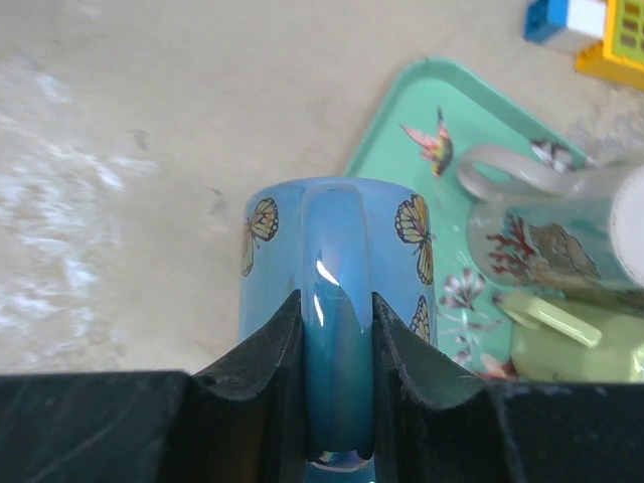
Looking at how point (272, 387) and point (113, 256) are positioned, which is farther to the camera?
point (113, 256)

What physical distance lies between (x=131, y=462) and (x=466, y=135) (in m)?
0.377

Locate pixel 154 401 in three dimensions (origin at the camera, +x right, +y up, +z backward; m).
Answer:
(-0.014, -0.013, -0.036)

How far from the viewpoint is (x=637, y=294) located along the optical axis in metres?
0.311

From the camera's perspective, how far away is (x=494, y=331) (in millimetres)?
370

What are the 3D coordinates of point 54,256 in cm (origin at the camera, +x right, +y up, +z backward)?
(-18.6, -1.0, -31.2)

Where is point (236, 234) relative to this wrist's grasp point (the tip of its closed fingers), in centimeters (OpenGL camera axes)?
(-6.9, 3.3, -18.8)

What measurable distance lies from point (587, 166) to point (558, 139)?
0.131 ft

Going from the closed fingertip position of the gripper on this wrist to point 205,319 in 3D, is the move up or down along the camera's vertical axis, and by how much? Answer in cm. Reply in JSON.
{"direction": "down", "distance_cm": 3.0}

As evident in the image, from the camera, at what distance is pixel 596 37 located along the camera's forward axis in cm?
36.3

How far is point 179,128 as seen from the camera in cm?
32.8

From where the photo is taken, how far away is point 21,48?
309 millimetres

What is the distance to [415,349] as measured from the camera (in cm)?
9.0

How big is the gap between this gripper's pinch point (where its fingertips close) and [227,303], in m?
0.202

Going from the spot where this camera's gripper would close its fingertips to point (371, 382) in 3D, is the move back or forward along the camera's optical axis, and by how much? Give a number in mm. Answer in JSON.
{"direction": "back", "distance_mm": 39}

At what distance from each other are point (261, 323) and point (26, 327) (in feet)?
0.774

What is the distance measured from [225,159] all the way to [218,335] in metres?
0.133

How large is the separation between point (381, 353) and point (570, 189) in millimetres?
227

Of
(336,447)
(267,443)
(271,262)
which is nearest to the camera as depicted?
(267,443)

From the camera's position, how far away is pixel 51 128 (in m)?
0.312

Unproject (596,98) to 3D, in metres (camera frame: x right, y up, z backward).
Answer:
(0.258, 0.135, -0.397)

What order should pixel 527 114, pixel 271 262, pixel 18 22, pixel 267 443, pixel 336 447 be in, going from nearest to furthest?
pixel 267 443 → pixel 336 447 → pixel 271 262 → pixel 18 22 → pixel 527 114

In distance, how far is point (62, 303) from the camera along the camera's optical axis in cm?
31.3

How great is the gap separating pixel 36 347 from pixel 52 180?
0.117 meters

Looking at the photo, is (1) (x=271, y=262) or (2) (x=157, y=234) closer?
(1) (x=271, y=262)

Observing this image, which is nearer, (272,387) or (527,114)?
(272,387)

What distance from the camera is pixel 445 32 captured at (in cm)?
36.9
